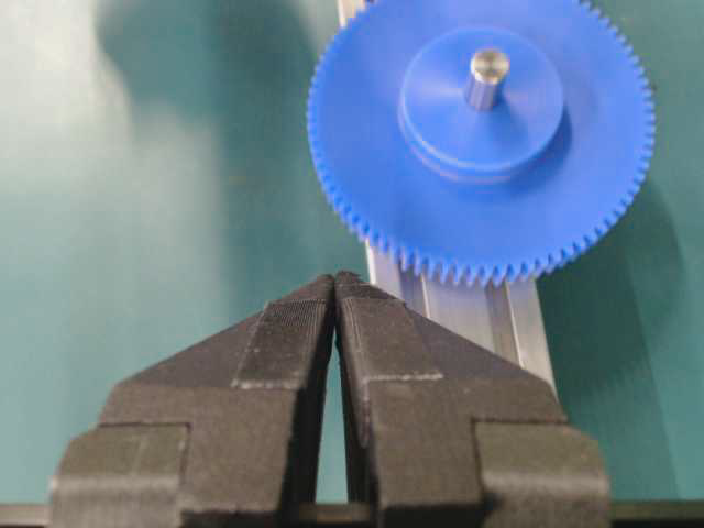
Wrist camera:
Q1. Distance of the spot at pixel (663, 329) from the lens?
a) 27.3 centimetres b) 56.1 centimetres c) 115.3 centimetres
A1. a

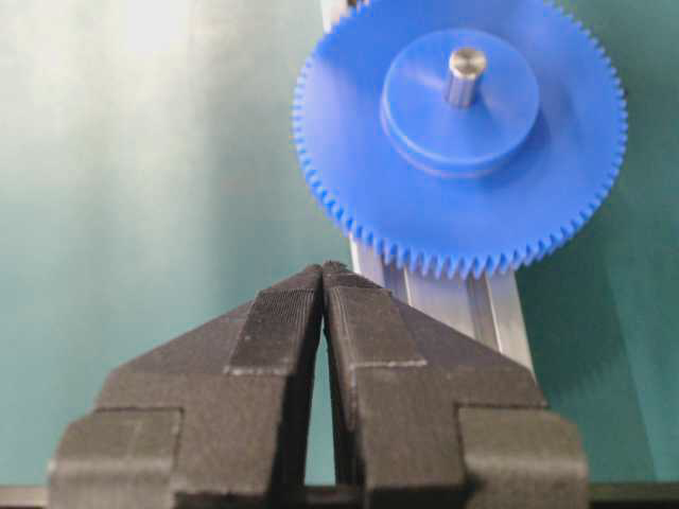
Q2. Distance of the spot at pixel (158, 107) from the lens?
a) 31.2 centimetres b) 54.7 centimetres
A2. a

